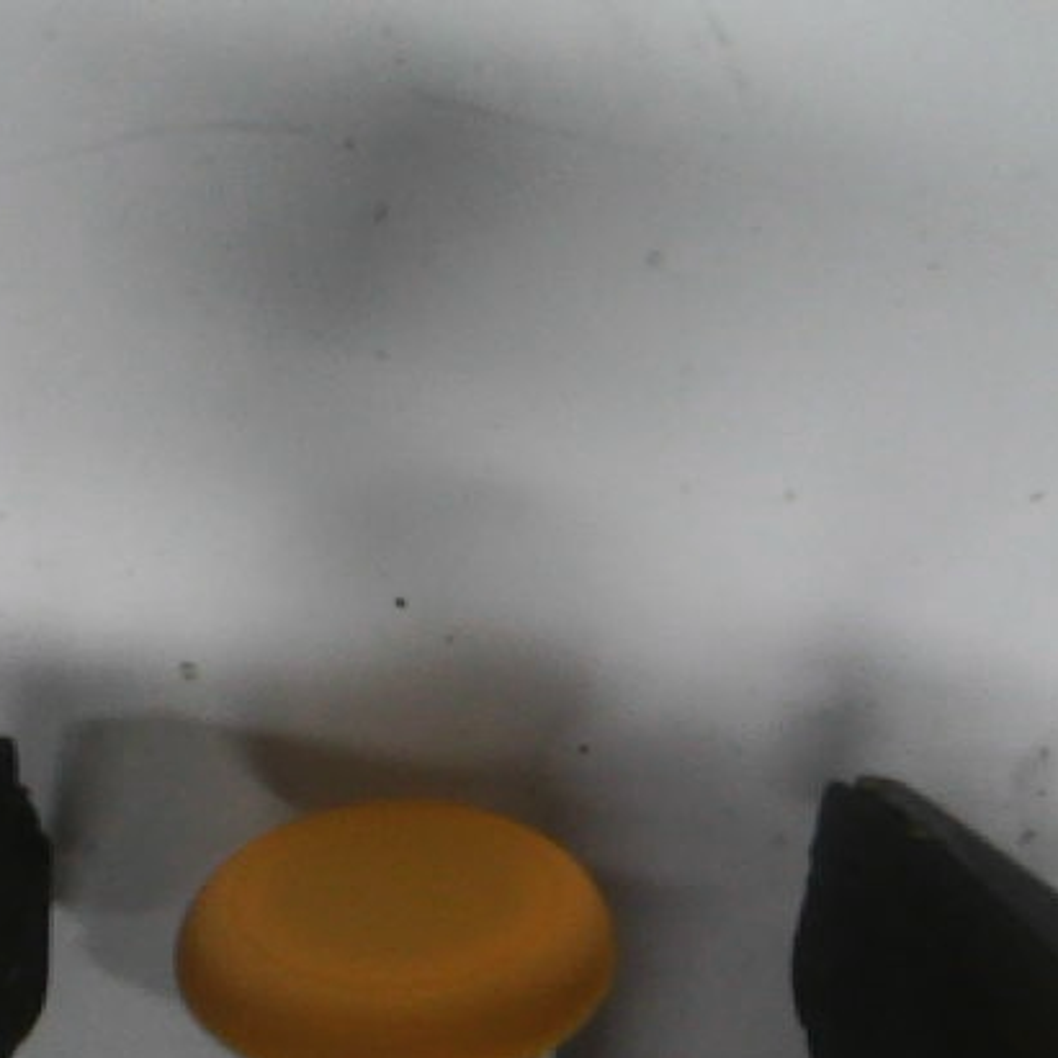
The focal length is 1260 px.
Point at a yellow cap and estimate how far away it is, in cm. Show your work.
Pixel: (387, 953)
Endpoints: (220, 1038), (574, 860)
Size in pixels = √((574 − 220)² + (1038 − 860)²) = 396 px
Physical size ≈ 3.6 cm
Distance = focal length × physical size ÷ size in pixels = 1260 × 3.6 ÷ 396 = 11.5 cm
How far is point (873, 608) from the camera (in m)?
0.132
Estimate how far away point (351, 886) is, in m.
0.114
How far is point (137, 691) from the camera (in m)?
0.127
